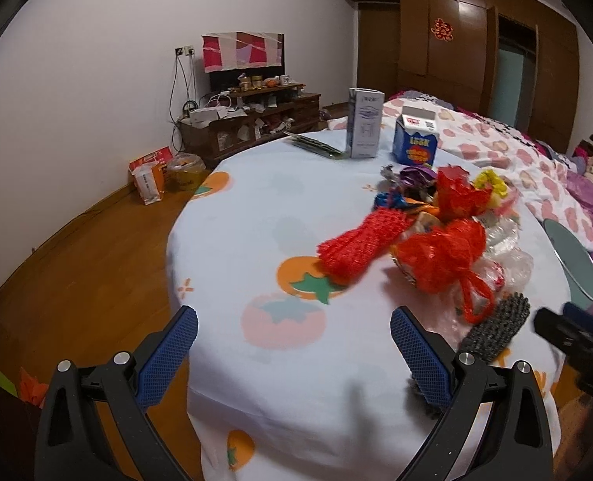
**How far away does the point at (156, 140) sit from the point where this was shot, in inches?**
62.8

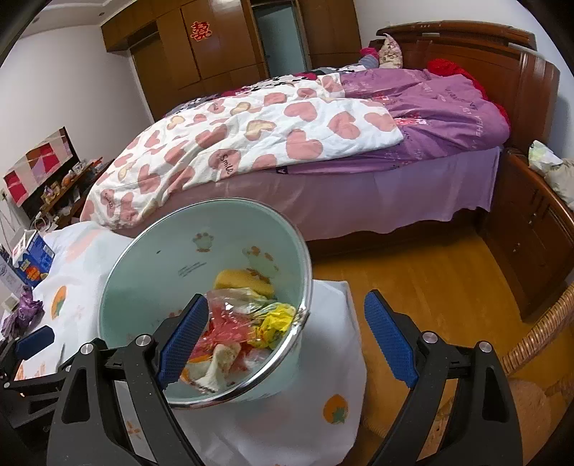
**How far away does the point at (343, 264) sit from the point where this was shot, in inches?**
33.8

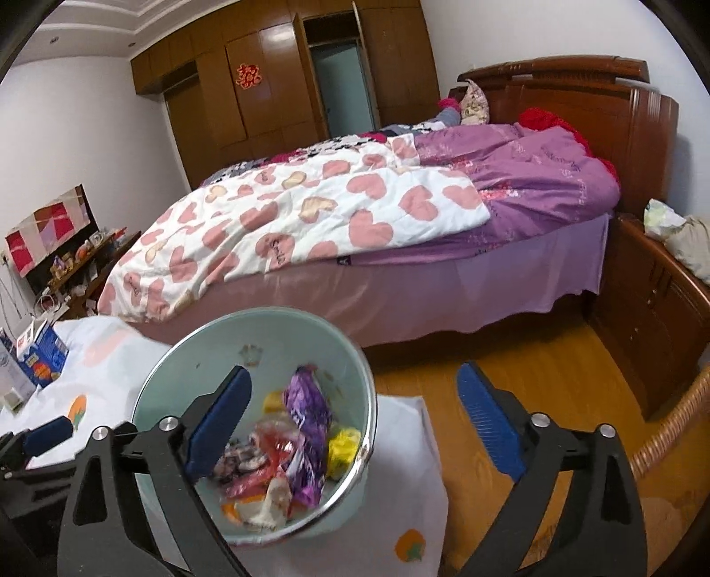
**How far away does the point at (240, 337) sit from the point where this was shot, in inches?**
10.9

